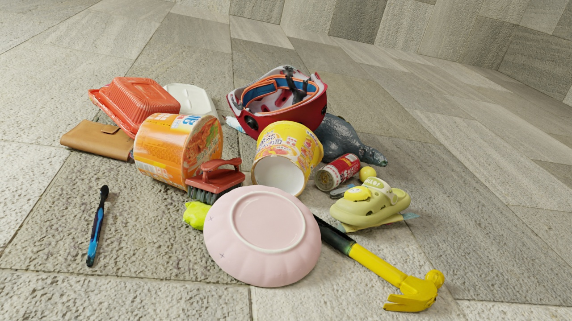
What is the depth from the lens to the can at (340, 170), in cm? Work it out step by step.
Edges: (315, 185), (359, 159)
Actual size across the view ≈ 11.4 cm
Apparent size = √((359 - 315)² + (185 - 159)²) = 51 px
Focal length ≈ 410 px
Depth = focal length × actual size / apparent size = 410 × 11.4 / 51 = 91.6 cm
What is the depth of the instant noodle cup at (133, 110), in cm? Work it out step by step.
Edges: (88, 90), (179, 111)
Actual size across the view ≈ 20.7 cm
Apparent size = √((179 - 88)² + (111 - 90)²) = 93 px
Depth = focal length × actual size / apparent size = 410 × 20.7 / 93 = 91.3 cm
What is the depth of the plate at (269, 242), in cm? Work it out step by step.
Edges: (203, 235), (321, 236)
Actual size across the view ≈ 18.6 cm
Apparent size = √((321 - 203)² + (236 - 235)²) = 118 px
Depth = focal length × actual size / apparent size = 410 × 18.6 / 118 = 64.6 cm
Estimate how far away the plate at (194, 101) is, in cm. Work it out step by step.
Edges: (163, 86), (218, 118)
Actual size across the view ≈ 17.2 cm
Apparent size = √((218 - 163)² + (118 - 86)²) = 64 px
Depth = focal length × actual size / apparent size = 410 × 17.2 / 64 = 110.2 cm
